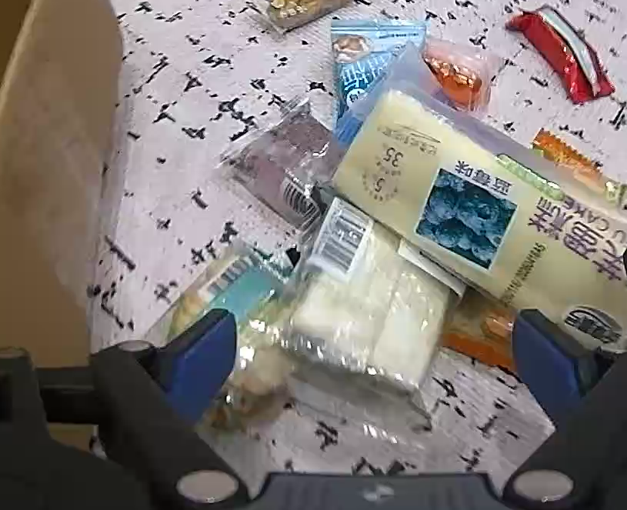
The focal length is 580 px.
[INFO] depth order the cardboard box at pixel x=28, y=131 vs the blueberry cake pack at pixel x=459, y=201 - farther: blueberry cake pack
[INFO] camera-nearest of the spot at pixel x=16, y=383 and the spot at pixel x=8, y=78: spot at pixel x=16, y=383
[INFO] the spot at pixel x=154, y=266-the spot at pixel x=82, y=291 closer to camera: spot at pixel x=82, y=291
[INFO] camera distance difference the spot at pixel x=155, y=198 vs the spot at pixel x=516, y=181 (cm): 7
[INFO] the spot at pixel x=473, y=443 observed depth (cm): 19
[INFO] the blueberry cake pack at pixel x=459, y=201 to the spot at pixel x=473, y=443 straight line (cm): 8
